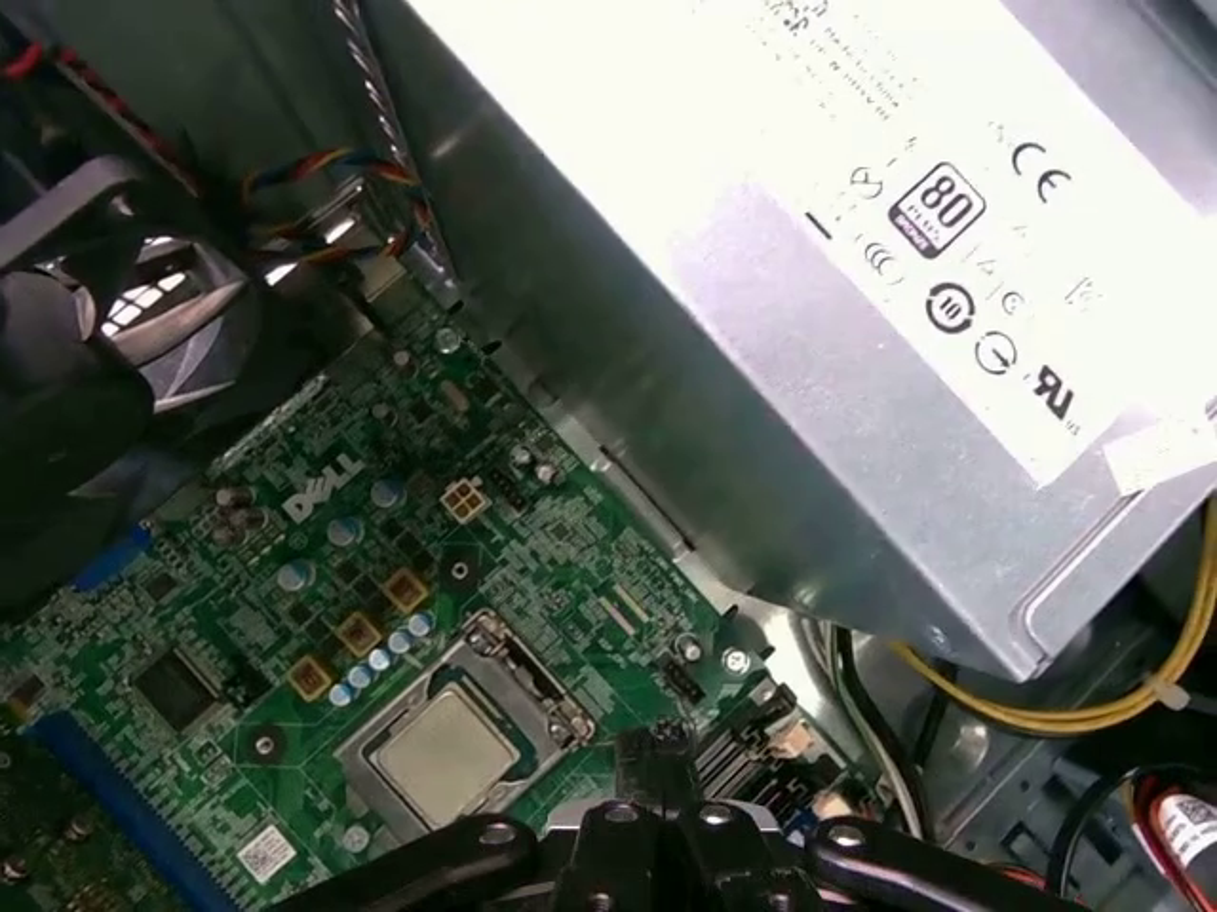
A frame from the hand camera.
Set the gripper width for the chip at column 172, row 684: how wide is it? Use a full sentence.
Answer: For the chip at column 172, row 684, the width is 2.1 centimetres.
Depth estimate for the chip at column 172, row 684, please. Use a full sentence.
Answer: From where the picture was taken, the chip at column 172, row 684 is about 21.6 centimetres away.
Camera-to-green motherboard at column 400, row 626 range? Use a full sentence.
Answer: Measured from the camera, the green motherboard at column 400, row 626 is 22.4 centimetres away.
